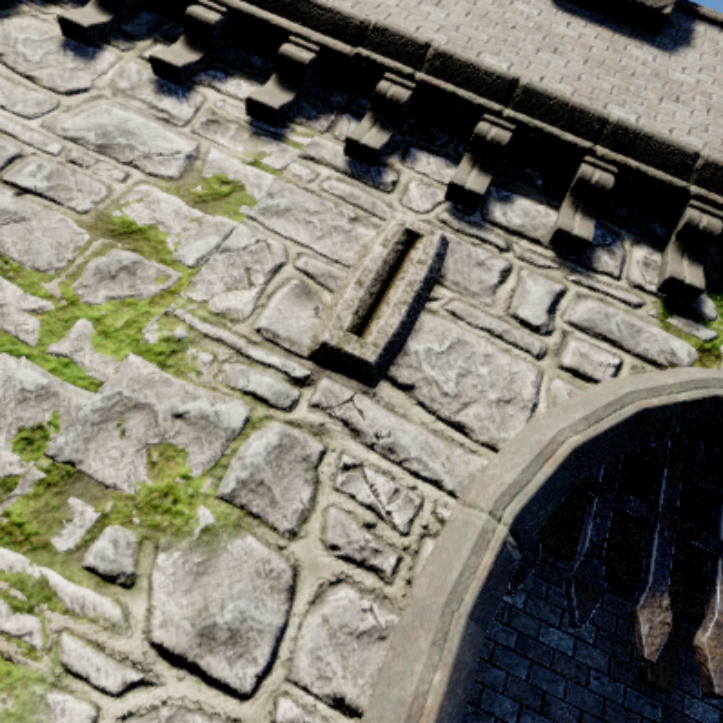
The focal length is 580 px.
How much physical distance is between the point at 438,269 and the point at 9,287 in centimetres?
308

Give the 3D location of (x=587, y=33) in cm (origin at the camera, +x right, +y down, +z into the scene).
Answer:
(245, -355, 580)

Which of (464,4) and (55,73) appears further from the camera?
(464,4)

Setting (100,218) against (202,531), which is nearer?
(202,531)

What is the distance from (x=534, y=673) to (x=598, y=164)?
187 inches

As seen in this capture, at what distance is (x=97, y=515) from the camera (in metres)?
3.48

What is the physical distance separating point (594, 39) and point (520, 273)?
3149mm

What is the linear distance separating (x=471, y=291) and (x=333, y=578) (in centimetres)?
233

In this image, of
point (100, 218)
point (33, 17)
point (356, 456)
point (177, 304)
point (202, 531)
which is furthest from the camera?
point (33, 17)

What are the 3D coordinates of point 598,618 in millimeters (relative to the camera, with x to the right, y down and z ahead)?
(2394, 2538, 5985)

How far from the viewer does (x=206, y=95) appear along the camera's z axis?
17.5 feet

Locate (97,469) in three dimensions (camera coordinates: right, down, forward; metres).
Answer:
(-1.53, 0.61, 3.60)

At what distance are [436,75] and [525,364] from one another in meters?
2.95

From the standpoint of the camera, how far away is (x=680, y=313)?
4716mm

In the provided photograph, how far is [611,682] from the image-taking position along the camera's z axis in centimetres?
573

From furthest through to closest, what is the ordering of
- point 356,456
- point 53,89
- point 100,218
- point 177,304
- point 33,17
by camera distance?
point 33,17
point 53,89
point 100,218
point 177,304
point 356,456

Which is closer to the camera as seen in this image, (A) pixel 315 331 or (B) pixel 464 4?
(A) pixel 315 331

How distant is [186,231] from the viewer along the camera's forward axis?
4540mm

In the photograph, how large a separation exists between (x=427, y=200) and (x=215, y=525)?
3.11 metres

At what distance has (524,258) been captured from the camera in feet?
15.7

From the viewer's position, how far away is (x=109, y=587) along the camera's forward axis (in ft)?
10.9

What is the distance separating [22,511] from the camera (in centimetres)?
345

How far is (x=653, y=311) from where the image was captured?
469 centimetres
